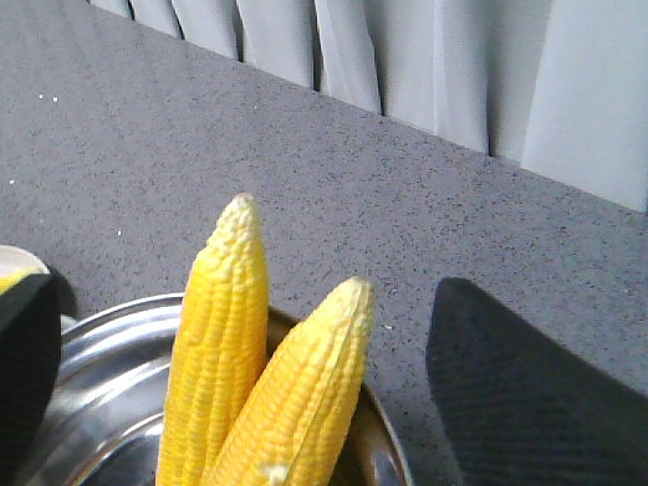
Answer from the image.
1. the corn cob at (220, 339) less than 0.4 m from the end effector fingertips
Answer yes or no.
Yes
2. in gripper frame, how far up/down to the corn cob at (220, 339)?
Down: 0.103 m
